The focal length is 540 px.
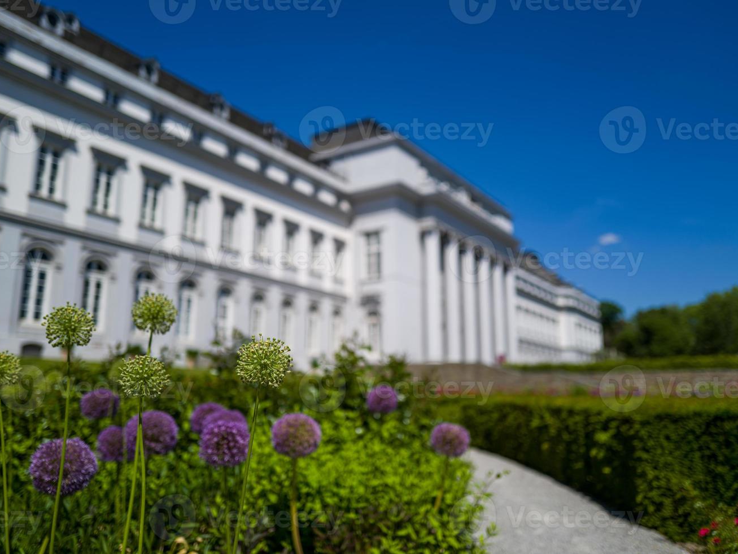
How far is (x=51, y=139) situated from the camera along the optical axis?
20.9 m

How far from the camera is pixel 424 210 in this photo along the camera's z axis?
39127mm

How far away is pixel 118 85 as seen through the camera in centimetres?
2376

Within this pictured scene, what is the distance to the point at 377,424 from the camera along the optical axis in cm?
710

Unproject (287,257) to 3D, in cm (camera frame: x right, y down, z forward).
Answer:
(-505, -121, 3321)

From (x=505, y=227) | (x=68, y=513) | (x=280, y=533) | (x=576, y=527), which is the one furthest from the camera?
(x=505, y=227)

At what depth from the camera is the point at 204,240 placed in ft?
90.7

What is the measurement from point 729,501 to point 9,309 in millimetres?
20906

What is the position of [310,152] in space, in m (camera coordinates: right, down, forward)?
(-4.31, -9.17, 39.63)

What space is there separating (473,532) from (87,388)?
4751 millimetres

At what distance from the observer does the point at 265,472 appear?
16.7ft

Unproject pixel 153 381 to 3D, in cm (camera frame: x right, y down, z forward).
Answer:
(-96, 47, 238)

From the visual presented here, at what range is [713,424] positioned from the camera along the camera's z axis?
630 centimetres

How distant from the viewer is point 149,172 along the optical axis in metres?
25.1

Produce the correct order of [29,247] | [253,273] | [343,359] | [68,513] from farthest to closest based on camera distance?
1. [253,273]
2. [29,247]
3. [343,359]
4. [68,513]

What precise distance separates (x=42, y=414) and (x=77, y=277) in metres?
17.7

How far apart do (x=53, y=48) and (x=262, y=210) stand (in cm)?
1327

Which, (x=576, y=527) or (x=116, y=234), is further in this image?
(x=116, y=234)

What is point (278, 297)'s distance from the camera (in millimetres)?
31705

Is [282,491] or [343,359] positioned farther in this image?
[343,359]

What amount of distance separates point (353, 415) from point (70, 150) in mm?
19889

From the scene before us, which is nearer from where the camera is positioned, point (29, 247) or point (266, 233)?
point (29, 247)

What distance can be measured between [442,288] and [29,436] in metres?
35.8
